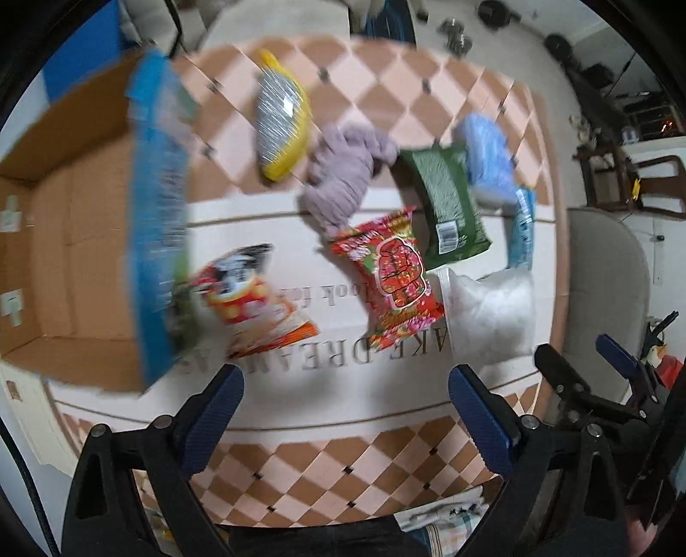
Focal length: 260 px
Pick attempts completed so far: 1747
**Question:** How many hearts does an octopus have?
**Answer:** It has three hearts.

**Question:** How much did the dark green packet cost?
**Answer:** Can't tell from the photo.

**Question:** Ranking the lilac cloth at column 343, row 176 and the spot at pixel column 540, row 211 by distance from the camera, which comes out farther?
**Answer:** The spot at pixel column 540, row 211.

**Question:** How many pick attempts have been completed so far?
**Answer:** So far, 1747 pick attempts have been completed.

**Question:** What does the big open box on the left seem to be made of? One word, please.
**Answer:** Cardboard

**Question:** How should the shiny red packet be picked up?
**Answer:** Gently, without crushing it.

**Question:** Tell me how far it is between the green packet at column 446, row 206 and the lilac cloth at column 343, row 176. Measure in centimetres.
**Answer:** 9.6cm.

